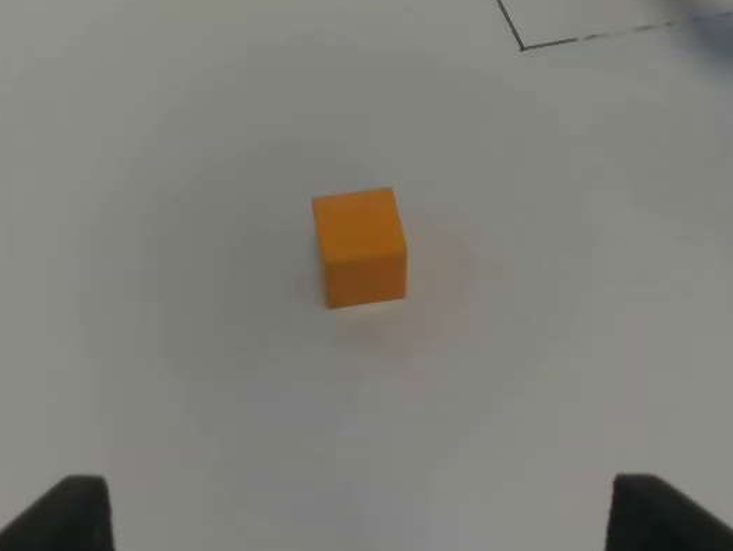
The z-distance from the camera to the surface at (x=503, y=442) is 0.357 m.
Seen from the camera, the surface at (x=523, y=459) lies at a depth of 0.352 m.
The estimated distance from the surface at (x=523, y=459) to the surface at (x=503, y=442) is 0.011 m.
